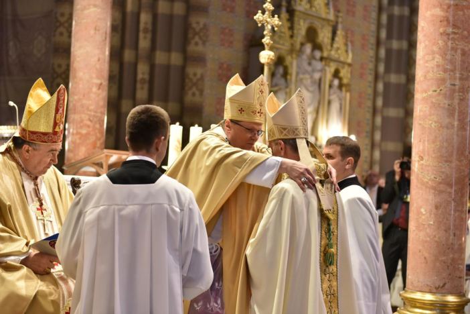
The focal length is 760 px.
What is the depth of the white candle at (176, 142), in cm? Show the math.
Edge pixels: (173, 124), (170, 166)
Actual size ≈ 34.5 cm
Size in the image = sqrt((173 - 170)^2 + (166 - 124)^2) = 42 px
Depth = focal length * actual size / size in the image = 760 * 34.5 / 42 = 624.3 cm
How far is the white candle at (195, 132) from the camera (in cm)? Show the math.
Edge pixels: (189, 138), (202, 128)
Actual size ≈ 13.5 cm
Size in the image = sqrt((202 - 189)^2 + (138 - 128)^2) = 16 px
Depth = focal length * actual size / size in the image = 760 * 13.5 / 16 = 641.2 cm
